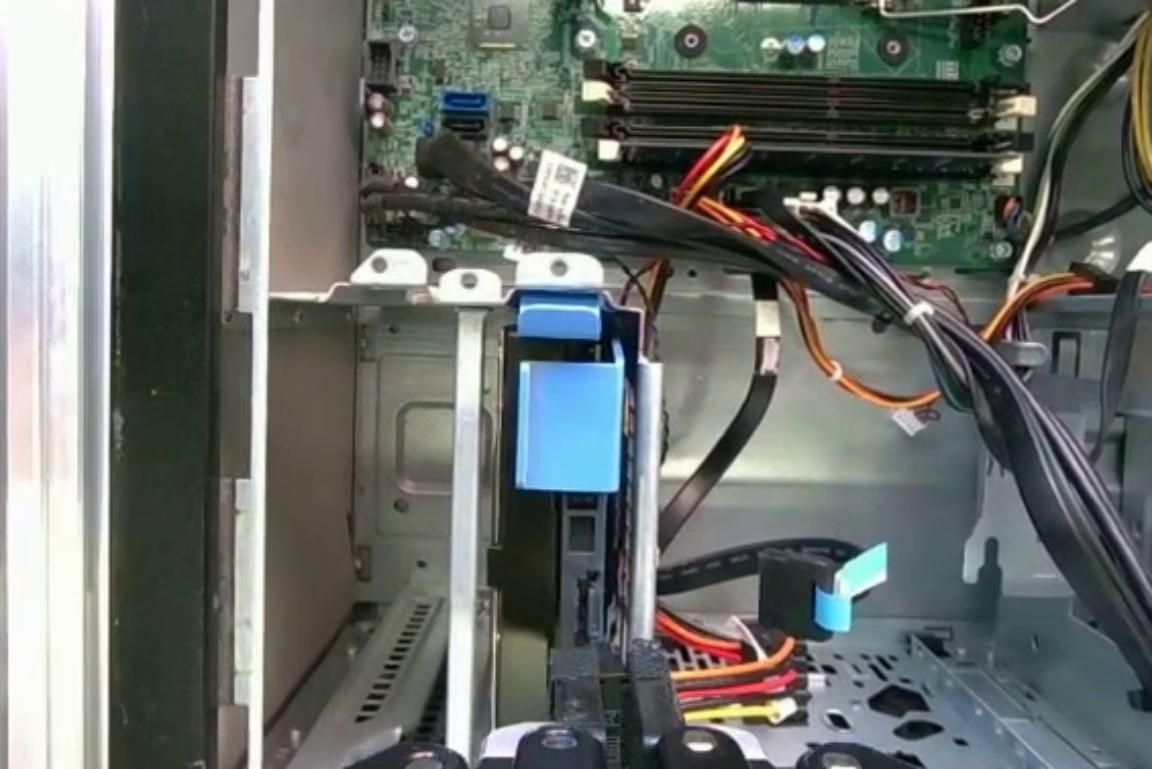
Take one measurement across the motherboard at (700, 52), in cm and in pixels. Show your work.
True size ~ 24.1 cm
Edge pixels: (368, 42), (1022, 63)
Size in the image = sqrt((1022 - 368)**2 + (63 - 42)**2) = 654 px
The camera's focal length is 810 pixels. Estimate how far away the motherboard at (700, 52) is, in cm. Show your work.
Depth = focal length * true size / size in the image = 810 * 24.1 / 654 = 29.8 cm
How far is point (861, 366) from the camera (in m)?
0.317
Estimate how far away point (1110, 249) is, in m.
0.309
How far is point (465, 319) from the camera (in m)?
0.166
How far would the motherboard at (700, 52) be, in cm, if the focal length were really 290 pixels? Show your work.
Depth = focal length * true size / size in the image = 290 * 24.1 / 654 = 10.7 cm
